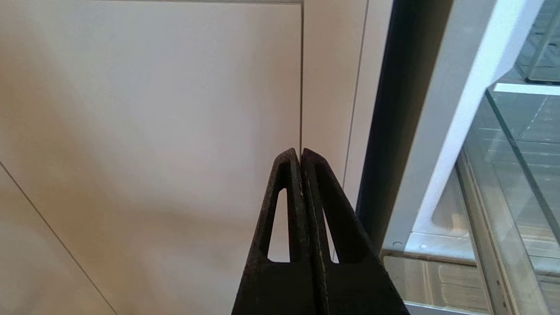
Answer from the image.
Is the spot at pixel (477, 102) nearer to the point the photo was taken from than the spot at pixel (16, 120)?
Yes.
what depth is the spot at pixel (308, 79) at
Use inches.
Approximately 12.6 inches.
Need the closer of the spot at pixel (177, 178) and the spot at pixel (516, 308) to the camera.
The spot at pixel (516, 308).
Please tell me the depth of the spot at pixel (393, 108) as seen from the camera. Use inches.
Approximately 13.5 inches.
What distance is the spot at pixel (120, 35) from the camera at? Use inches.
Approximately 12.6 inches.
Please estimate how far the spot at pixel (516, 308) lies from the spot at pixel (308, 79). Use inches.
Approximately 9.6 inches.
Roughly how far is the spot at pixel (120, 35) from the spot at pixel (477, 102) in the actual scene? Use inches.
Approximately 13.3 inches.
